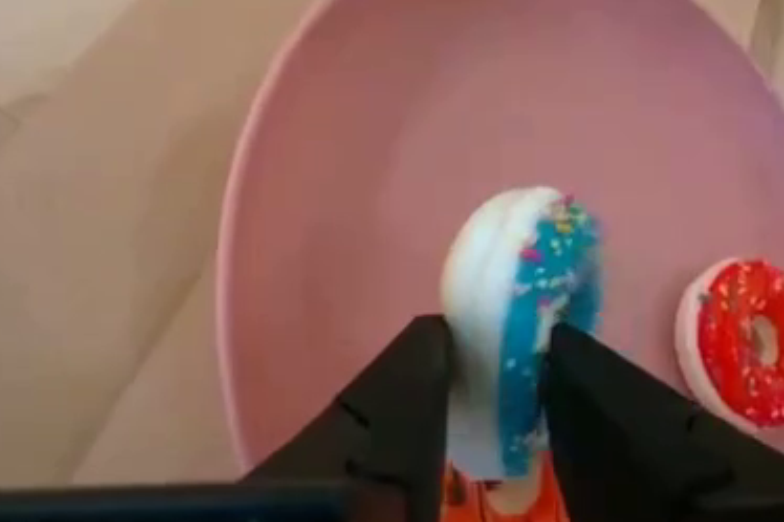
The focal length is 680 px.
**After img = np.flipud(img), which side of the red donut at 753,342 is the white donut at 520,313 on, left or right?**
left

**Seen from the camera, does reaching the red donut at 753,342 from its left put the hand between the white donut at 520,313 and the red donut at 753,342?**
yes

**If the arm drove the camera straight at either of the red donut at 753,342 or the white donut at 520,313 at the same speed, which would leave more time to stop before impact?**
the red donut

